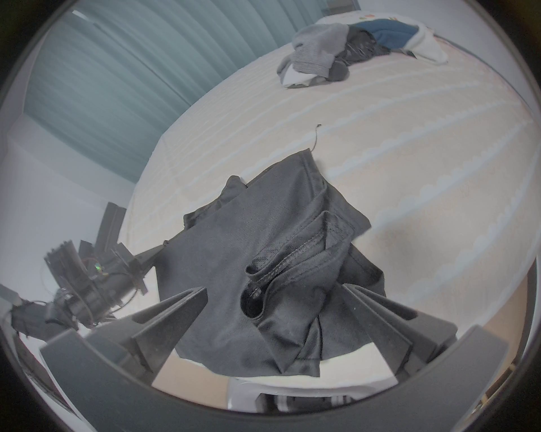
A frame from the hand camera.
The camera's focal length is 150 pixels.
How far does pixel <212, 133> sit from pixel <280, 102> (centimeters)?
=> 22.4 cm
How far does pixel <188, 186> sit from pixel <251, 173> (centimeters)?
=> 19.0 cm
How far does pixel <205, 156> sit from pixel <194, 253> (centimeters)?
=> 25.7 cm
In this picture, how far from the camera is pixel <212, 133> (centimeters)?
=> 38.5 cm
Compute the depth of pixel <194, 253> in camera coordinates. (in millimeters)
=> 204 mm
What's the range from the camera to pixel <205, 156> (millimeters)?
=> 341 mm
